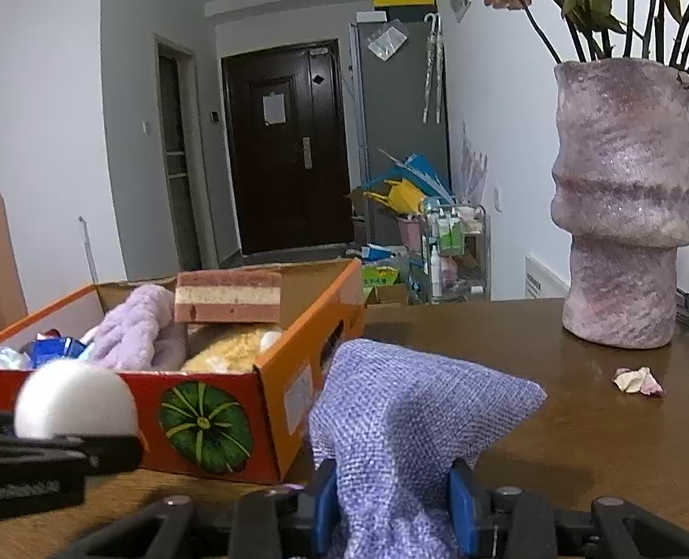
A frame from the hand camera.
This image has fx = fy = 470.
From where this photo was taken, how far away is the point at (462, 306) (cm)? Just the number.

47.9

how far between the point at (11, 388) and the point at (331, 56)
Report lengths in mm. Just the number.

4611

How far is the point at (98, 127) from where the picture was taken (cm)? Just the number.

240.1

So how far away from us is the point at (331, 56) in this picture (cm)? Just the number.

427.1

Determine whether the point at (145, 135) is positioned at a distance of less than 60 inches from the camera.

no

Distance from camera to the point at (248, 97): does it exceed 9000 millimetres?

no

